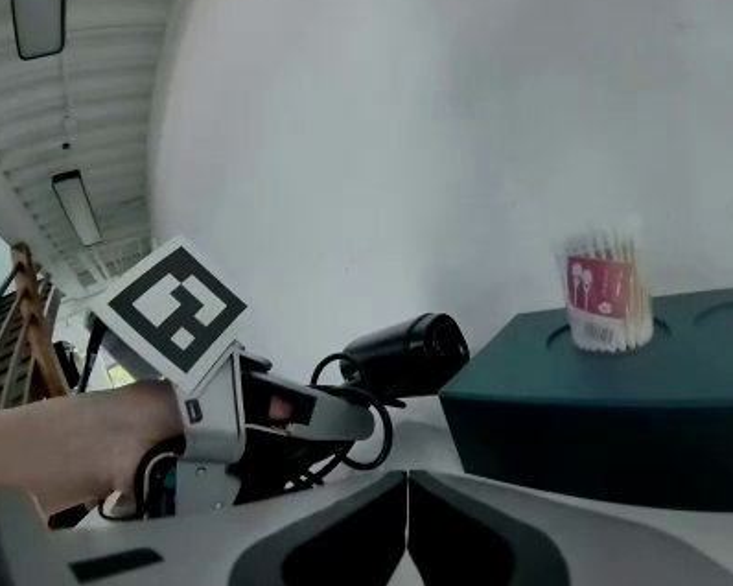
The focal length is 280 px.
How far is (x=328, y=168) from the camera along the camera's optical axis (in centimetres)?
38.1

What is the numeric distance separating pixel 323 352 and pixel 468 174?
0.415 metres

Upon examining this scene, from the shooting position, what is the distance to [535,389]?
12.2cm

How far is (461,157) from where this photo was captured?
24.8 centimetres

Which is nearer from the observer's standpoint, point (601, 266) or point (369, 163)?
point (601, 266)

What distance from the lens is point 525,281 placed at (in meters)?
0.235

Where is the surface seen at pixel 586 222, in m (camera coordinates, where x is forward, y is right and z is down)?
(0.184, 0.176, -0.063)

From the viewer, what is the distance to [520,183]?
216mm

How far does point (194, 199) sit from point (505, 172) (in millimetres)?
983

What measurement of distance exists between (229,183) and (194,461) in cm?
66.6

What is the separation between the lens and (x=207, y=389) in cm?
12.3

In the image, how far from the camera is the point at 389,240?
1.117ft

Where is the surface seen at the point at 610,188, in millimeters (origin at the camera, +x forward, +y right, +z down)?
(164, 184, -88)

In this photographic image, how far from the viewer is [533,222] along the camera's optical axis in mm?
217

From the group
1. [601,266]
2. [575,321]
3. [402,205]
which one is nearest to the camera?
[601,266]

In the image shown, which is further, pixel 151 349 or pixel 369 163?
pixel 369 163

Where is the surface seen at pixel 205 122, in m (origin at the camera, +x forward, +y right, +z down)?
(0.665, -0.440, -0.464)

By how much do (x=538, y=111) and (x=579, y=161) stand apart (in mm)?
54

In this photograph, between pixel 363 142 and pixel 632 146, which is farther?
pixel 363 142

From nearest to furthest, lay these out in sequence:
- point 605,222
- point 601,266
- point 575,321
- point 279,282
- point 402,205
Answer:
point 601,266
point 575,321
point 605,222
point 402,205
point 279,282

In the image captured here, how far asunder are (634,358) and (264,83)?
2.025ft

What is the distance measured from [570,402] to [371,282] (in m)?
0.304

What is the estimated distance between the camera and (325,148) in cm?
37.6
